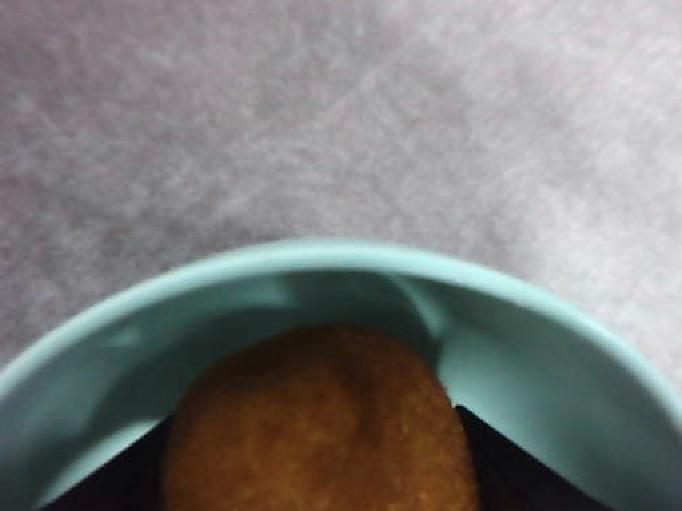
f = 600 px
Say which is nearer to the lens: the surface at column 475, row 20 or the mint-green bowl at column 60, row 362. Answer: the mint-green bowl at column 60, row 362
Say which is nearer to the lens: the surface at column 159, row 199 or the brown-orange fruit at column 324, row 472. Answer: the brown-orange fruit at column 324, row 472
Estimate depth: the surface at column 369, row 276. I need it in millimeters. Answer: 115mm
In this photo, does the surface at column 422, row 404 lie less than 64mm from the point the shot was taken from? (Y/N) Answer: N
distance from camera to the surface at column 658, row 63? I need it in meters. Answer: 0.125m
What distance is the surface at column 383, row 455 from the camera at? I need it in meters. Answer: 0.085m
